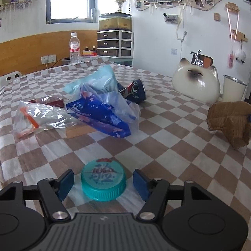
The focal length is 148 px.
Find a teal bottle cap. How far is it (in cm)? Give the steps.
Location: (103, 181)
Opposite edges: (81, 182), (126, 177)
Size in pixels = √((126 − 81)² + (182 − 177)²) = 45 px
True size ≈ 4.6 cm
Distance = focal length × true size ÷ size in pixels = 148 × 4.6 ÷ 45 = 15.1 cm
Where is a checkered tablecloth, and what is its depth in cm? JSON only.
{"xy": [173, 152], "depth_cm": 19.5}
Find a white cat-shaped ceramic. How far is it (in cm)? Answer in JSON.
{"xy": [197, 81], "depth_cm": 35.2}
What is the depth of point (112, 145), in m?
0.212
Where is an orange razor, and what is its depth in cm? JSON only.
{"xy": [32, 120], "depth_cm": 20.4}
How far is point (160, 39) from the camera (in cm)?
99.6
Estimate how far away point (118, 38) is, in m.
1.124
